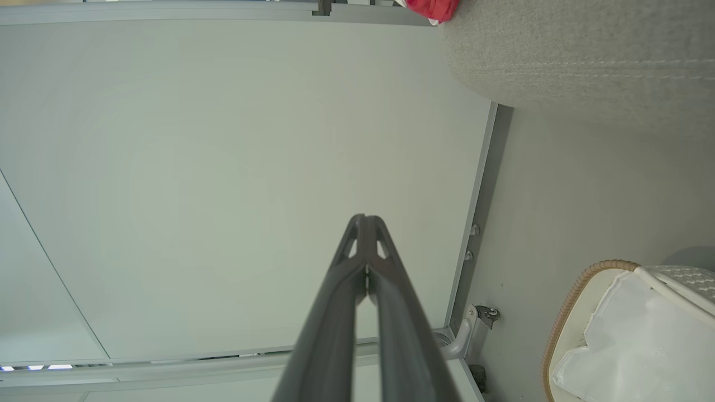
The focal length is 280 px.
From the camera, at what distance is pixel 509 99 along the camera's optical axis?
0.279 meters

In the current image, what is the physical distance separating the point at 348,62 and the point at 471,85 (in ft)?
1.242

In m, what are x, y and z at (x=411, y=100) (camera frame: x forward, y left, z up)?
(0.654, -0.128, 0.296)

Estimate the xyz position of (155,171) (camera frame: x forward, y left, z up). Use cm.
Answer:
(67.0, 51.0, 12.9)

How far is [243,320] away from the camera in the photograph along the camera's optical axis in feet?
3.000

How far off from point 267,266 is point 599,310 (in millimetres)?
770

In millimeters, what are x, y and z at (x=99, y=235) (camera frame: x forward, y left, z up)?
(733, 727, -39)

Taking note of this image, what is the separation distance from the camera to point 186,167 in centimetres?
67.5

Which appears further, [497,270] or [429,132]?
[497,270]

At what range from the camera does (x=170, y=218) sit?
73.1 cm

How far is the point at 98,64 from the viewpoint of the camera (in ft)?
1.814

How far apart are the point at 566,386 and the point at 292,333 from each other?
0.793 meters

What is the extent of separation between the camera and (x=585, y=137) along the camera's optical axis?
0.523 meters

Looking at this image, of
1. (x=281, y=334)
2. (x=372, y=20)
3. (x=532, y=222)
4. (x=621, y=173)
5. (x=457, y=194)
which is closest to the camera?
(x=621, y=173)

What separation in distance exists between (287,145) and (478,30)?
0.520m

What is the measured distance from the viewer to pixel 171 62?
573 millimetres

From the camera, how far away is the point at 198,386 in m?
0.911

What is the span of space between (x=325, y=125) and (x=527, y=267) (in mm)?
629

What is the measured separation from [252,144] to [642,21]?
27.09 inches

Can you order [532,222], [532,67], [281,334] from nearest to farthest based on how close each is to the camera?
[532,67], [532,222], [281,334]

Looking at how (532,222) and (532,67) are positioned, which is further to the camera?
(532,222)

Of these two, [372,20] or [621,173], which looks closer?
[621,173]

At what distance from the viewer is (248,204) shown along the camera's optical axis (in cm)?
73.7
